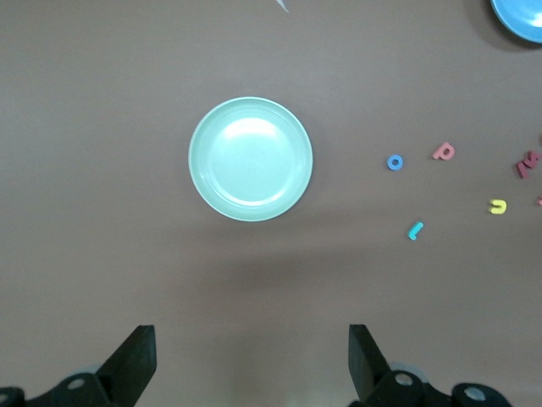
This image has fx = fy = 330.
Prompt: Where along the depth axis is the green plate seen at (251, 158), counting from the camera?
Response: 0.54 meters.

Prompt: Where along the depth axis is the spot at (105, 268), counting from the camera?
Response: 0.59 meters.

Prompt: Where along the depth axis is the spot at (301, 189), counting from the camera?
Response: 0.53 meters.

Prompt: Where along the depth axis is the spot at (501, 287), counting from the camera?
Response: 0.59 meters.

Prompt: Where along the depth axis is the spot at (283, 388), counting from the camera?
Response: 0.63 meters.

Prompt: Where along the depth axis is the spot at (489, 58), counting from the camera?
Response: 0.52 meters.

